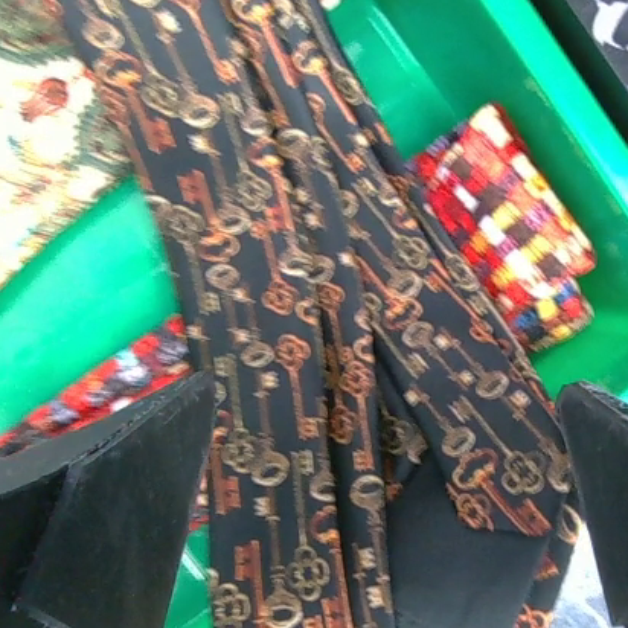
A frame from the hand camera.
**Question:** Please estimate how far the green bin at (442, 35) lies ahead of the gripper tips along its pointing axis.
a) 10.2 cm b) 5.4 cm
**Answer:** a

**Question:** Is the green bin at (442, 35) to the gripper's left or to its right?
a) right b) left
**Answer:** a

